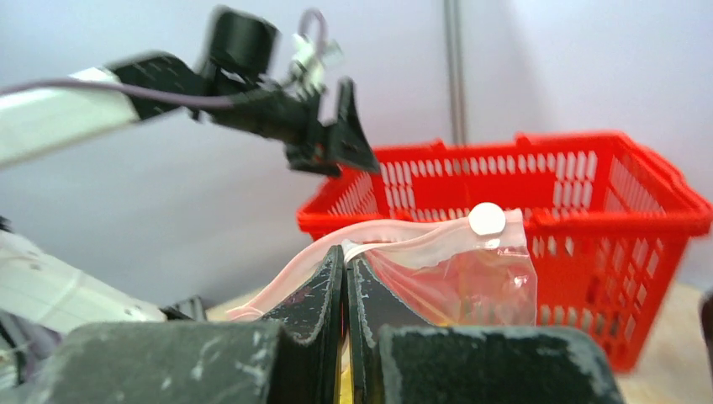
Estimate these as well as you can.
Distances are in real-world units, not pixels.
What is the direct line distance between the spot at (x=113, y=201) and the spot at (x=664, y=186)? Answer in a sentence. -> The distance is about 83.2 cm.
Quick one: depth of the spot at (x=113, y=201)? Tell me briefly. -> About 65.9 cm.
From the camera's viewpoint, is the spot at (x=473, y=46) closer in than the spot at (x=497, y=241)? (yes/no) -> No.
Could you estimate how far the spot at (x=41, y=198) is from the camera? Answer in a sentence. -> I'd say 60.8 cm.
From this vantage point, how far off is the spot at (x=108, y=233)? Tell me briefly. -> Somewhere near 66.9 cm.
Now find how far the spot at (x=41, y=198) is from the spot at (x=497, y=241). Tell me briefly. -> Best guess: 74.2 cm.
Find the depth of the spot at (x=664, y=186). Answer in a sentence. -> The camera is 40.6 cm from the spot at (x=664, y=186).
